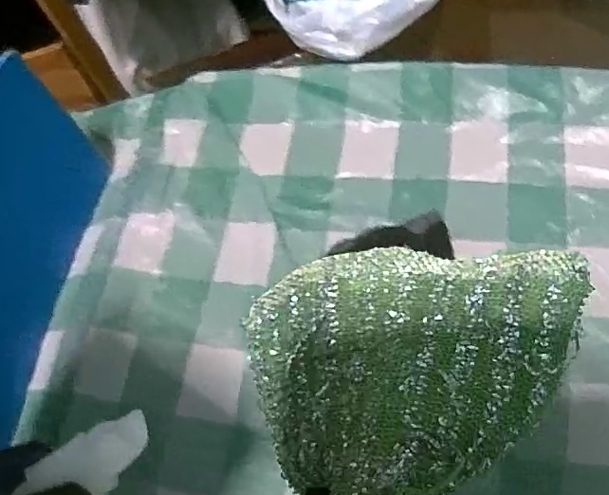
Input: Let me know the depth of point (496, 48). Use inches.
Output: 20.6
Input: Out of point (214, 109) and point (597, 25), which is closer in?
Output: point (214, 109)
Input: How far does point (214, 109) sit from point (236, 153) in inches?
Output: 1.6
